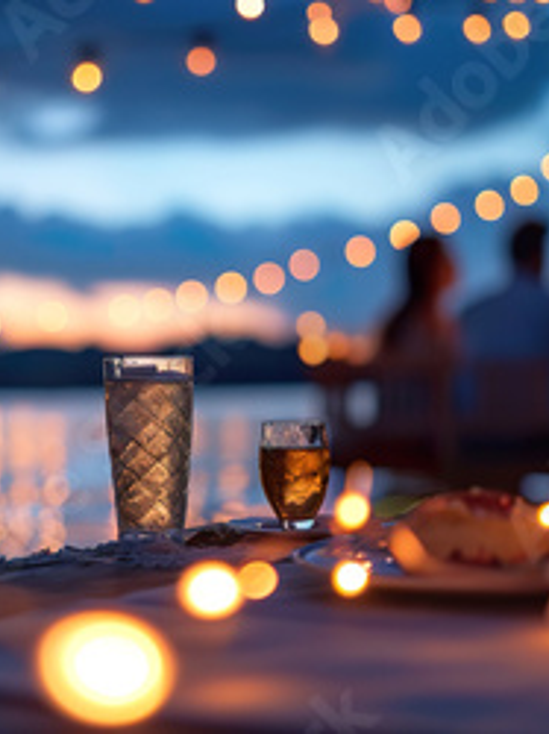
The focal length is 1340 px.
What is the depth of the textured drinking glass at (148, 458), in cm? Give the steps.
Edge pixels: (146, 354), (146, 536)
Physical span ≈ 24.7 cm
Span in the image = 536 - 354 = 182 px
Distance = focal length · physical span / span in the image = 1340 · 24.7 / 182 = 181.9 cm
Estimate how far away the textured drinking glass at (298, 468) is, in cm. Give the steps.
Edge pixels: (294, 419), (294, 530)
Physical span ≈ 14.1 cm
Span in the image = 530 - 419 = 111 px
Distance = focal length · physical span / span in the image = 1340 · 14.1 / 111 = 170.2 cm
